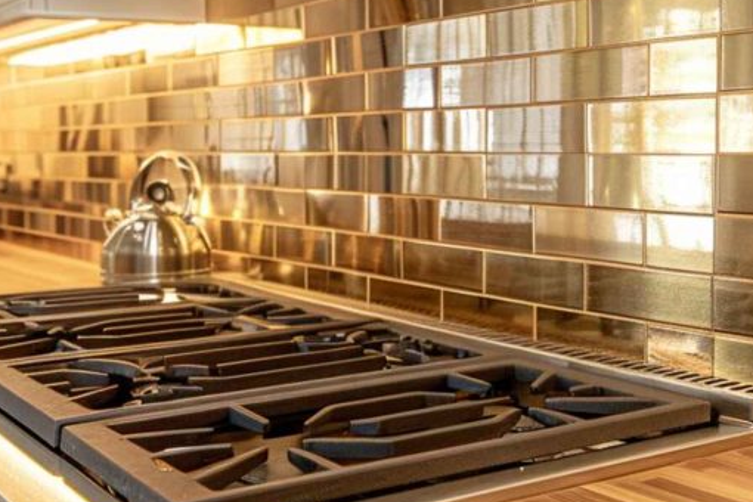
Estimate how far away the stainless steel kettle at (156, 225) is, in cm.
202.1
